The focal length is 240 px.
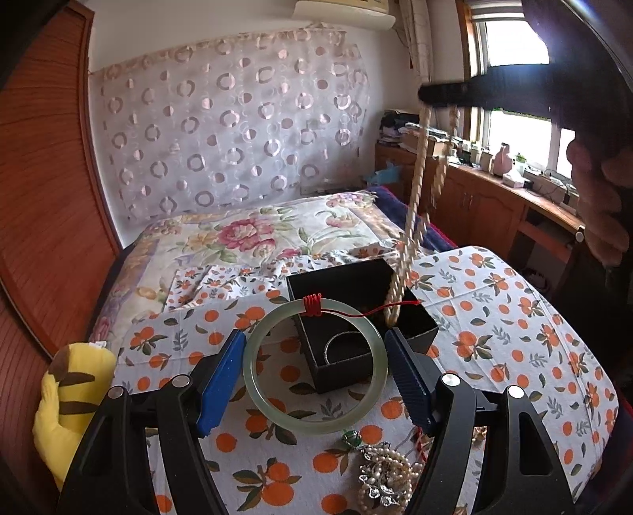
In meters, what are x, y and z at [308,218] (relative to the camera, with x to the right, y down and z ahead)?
(-0.037, -0.247, 1.161)

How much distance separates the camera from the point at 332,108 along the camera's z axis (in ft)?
5.62

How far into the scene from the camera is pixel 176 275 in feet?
2.67

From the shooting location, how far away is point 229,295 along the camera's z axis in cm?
64.0

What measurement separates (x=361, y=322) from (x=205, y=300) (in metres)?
0.59

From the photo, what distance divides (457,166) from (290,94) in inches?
53.83

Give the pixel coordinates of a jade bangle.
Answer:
(257, 380)

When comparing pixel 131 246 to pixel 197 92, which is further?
pixel 197 92

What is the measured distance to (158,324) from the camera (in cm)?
29.4

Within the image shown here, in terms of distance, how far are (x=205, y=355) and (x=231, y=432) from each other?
0.10 m

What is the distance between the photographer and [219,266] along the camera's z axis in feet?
2.83

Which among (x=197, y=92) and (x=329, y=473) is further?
(x=197, y=92)

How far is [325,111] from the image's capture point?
5.642 ft

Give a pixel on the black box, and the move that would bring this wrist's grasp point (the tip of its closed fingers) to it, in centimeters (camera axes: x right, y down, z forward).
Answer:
[411,321], offset (10.7, 2.3, 12.4)

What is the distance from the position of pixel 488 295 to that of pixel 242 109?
6.414ft

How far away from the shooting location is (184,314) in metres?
0.31

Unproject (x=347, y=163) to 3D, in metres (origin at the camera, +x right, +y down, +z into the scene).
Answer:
(0.277, -0.945, 2.017)

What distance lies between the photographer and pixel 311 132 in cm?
180.4

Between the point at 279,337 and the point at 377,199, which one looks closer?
the point at 279,337
